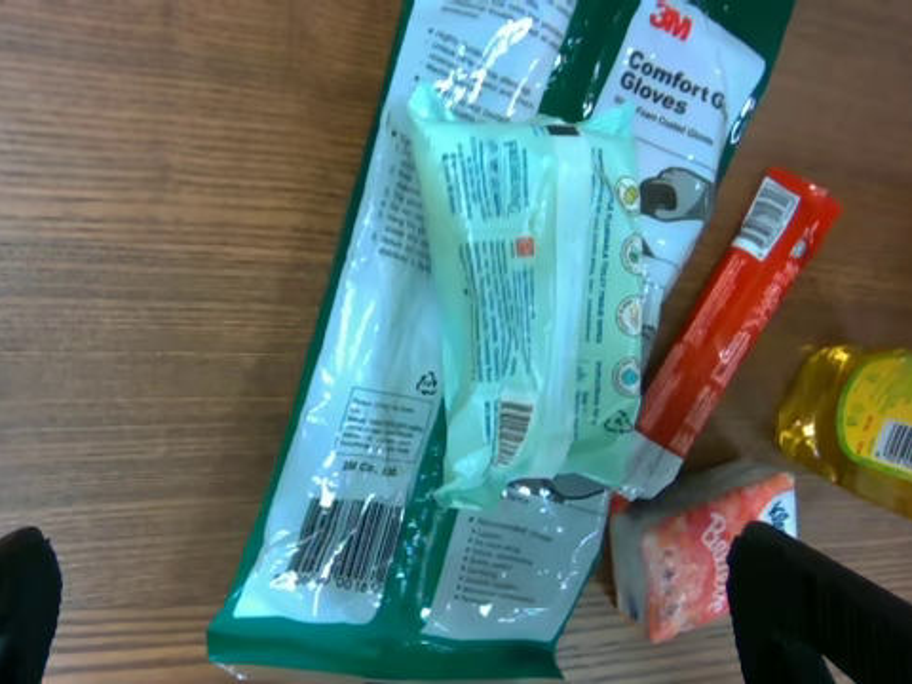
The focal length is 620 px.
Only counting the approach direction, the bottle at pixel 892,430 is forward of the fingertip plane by 12.1 centimetres.
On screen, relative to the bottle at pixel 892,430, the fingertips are lower.
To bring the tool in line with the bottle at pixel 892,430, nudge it right.
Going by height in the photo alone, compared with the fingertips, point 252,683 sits lower.
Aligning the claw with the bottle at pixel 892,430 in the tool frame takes 18.1 centimetres to the right and 5.8 centimetres down.
